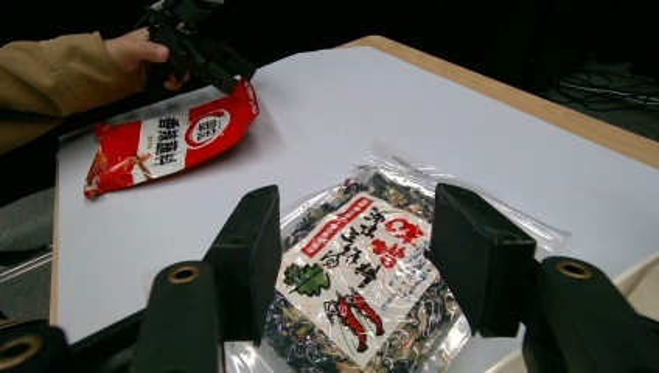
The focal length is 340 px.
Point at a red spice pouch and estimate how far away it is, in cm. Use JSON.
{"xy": [149, 148], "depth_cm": 41.7}
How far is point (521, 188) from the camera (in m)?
0.31
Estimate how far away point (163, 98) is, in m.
0.53
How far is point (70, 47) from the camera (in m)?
0.40
